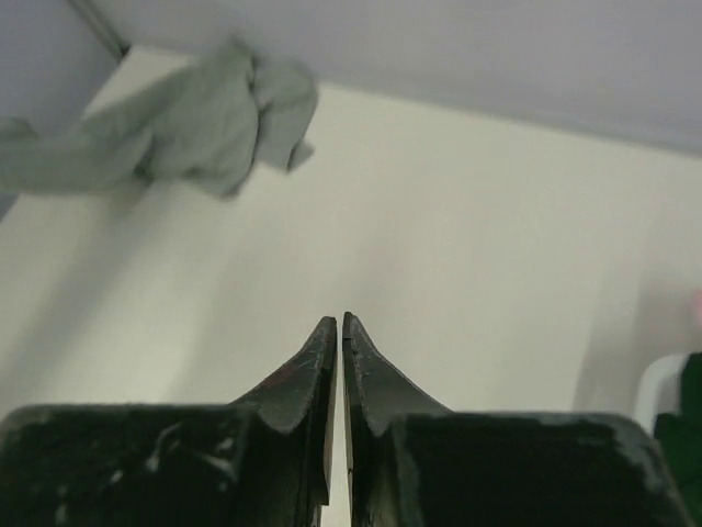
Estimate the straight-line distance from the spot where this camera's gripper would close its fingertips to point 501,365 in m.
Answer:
0.364

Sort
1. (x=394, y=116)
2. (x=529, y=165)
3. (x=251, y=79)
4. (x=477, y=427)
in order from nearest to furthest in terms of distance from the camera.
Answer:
(x=477, y=427) → (x=529, y=165) → (x=394, y=116) → (x=251, y=79)

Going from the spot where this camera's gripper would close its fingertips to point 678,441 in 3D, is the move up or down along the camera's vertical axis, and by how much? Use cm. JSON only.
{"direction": "down", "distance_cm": 11.3}

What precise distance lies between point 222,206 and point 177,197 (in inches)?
3.17

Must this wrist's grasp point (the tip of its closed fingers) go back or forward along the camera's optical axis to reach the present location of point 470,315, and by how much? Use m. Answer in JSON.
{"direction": "forward", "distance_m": 0.339}

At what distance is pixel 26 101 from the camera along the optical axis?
0.730 m

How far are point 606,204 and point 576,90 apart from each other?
0.148 m

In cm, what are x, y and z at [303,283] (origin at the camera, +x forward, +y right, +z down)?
(54.3, -6.0, 2.1)

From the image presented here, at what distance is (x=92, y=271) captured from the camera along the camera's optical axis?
0.615 meters

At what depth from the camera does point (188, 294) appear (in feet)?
1.868

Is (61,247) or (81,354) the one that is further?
(61,247)

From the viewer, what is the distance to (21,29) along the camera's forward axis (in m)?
0.692

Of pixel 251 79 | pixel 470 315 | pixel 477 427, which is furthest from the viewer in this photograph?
pixel 251 79

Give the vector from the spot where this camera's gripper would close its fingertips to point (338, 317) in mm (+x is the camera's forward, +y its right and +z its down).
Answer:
(368, -11, 40)

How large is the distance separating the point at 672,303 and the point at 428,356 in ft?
0.872

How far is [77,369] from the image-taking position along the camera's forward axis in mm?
558

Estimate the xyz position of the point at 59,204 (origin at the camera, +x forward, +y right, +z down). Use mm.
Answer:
(680, -466, -100)

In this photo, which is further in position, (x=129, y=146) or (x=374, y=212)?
(x=129, y=146)

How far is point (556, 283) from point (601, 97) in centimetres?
24.3

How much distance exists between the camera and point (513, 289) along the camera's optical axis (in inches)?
19.33

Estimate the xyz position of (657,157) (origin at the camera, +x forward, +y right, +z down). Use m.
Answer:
(0.523, 0.378, -0.135)

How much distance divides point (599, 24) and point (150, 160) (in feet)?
2.058

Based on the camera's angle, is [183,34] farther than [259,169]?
Yes

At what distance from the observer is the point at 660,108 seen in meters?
0.505

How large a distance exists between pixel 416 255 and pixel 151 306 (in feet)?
1.168

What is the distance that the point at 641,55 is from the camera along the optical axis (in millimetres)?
461

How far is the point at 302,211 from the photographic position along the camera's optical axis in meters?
0.586
